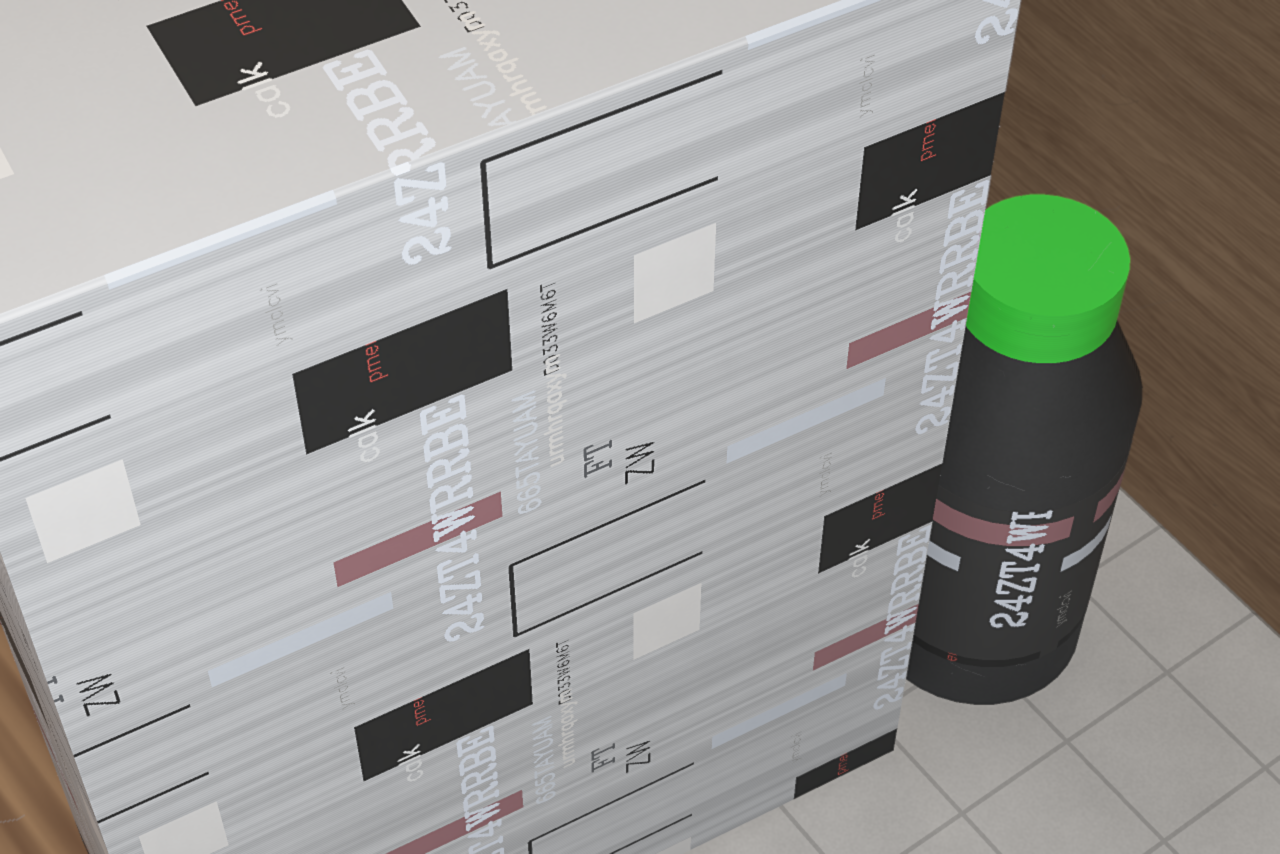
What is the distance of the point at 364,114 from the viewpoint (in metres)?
0.302

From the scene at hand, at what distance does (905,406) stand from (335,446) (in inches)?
4.38

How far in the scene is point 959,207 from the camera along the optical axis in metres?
0.363

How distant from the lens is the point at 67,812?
48.6cm

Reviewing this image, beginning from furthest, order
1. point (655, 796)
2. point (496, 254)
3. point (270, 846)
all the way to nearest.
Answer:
point (655, 796), point (270, 846), point (496, 254)

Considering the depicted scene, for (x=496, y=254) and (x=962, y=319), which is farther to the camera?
(x=962, y=319)

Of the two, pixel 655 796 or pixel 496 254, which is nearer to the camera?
pixel 496 254

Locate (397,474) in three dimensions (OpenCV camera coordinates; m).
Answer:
(-0.035, 0.007, 0.340)

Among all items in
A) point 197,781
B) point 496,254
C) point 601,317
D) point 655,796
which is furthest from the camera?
point 655,796

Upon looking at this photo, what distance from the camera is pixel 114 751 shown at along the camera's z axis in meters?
0.354

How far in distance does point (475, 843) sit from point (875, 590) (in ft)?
0.287

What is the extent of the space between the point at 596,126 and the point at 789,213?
0.147ft

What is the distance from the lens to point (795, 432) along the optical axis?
38.6cm

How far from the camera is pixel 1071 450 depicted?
0.439 m

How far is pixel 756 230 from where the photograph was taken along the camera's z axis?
1.120 ft

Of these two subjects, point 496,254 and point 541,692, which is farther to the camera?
point 541,692

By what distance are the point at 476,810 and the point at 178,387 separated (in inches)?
5.66

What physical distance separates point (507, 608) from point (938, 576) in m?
0.123

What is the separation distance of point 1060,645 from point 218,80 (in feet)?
0.835

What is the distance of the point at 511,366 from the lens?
336 millimetres

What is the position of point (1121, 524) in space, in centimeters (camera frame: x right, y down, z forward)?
(10.9, 2.2, 53.3)

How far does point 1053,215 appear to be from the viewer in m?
0.433

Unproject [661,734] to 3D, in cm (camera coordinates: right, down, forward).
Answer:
(0.4, 5.7, 43.8)
